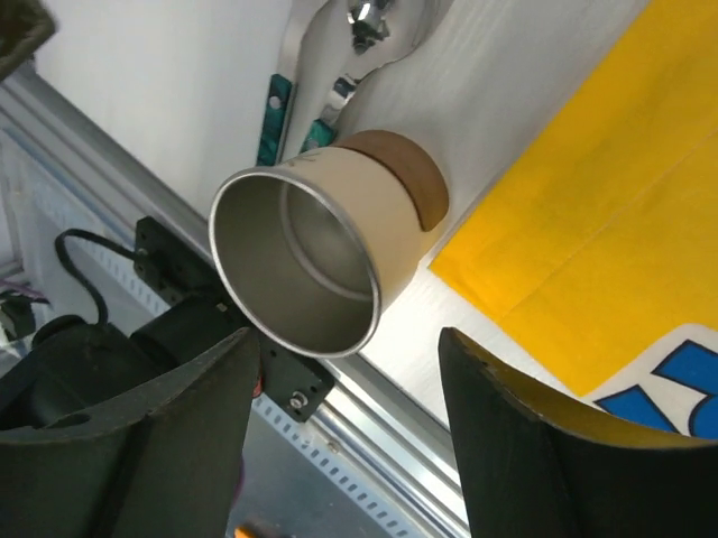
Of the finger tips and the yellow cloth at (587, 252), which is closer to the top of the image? The yellow cloth at (587, 252) is closer to the top edge than the finger tips.
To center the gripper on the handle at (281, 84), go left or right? Left for the handle at (281, 84).
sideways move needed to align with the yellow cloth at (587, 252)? Maybe 9.7 centimetres right.
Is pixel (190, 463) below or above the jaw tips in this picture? In the picture, pixel (190, 463) is below the jaw tips.
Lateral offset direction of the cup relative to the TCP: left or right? Left, no doubt.
